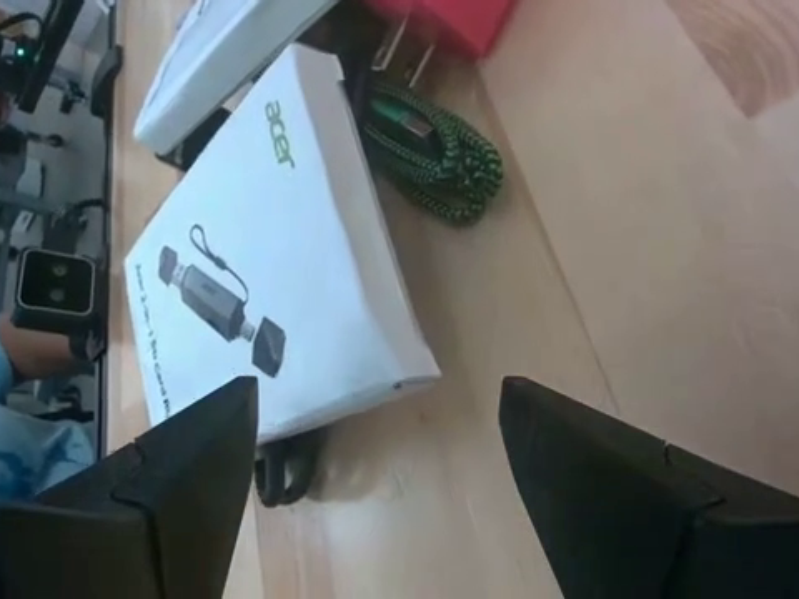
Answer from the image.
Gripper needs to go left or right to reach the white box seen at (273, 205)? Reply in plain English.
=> The white box seen at (273, 205) is positioned to the gripper's left.
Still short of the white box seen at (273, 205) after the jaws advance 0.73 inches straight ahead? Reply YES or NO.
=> YES
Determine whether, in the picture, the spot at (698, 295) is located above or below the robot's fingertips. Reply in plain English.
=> In the picture, the spot at (698, 295) is above the robot's fingertips.
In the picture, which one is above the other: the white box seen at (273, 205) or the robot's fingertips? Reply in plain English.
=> In the picture, the white box seen at (273, 205) is above the robot's fingertips.
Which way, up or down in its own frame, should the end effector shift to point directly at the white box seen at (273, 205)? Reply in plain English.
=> In the tool frame, pointing straight at the white box seen at (273, 205) requires the gripper to move up.
